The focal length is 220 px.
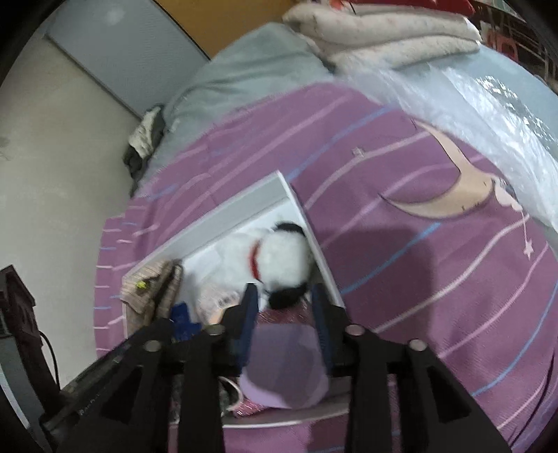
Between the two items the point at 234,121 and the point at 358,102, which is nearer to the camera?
the point at 358,102

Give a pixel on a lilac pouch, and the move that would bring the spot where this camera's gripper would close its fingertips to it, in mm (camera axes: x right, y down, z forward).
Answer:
(284,366), offset (0, 45, -14)

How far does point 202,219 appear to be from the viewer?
0.207 m

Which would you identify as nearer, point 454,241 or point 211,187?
point 454,241

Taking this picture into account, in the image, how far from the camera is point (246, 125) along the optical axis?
0.941ft

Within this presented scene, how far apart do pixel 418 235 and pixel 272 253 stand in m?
0.108

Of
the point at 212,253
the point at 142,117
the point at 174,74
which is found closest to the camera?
the point at 212,253

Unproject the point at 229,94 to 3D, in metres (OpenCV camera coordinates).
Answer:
(-0.133, -0.346, 0.436)

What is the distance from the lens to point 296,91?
0.959 feet

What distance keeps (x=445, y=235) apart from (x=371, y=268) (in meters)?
0.062

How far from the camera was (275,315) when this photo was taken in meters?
0.152

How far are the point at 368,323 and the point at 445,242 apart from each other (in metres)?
0.082

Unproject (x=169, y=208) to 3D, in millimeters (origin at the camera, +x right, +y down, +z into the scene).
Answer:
(-163, -38, 274)

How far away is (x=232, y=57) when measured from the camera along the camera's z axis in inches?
18.73

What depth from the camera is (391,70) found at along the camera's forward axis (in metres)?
0.235

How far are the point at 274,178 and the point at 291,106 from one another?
0.446ft

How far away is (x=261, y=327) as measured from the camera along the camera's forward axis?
133mm

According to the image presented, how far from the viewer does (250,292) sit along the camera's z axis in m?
0.109

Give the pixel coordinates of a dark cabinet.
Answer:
(17, 314)
